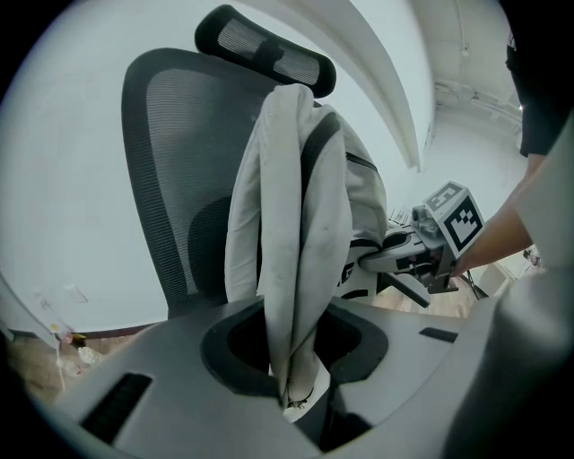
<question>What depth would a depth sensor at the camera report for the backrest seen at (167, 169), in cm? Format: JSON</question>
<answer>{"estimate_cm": 15.6}</answer>
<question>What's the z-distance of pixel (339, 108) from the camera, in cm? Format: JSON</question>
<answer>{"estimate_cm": 46.7}</answer>
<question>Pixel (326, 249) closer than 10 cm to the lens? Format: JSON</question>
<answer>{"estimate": true}</answer>
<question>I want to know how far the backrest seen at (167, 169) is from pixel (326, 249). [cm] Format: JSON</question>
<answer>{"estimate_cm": 24.4}</answer>
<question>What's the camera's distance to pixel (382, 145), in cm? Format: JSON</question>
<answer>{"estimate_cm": 81.6}</answer>
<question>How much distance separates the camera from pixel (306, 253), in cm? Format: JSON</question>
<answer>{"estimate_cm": 8.1}</answer>
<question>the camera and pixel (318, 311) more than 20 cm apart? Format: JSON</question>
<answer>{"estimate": false}</answer>
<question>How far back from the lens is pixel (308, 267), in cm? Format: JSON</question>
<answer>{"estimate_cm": 8.0}</answer>
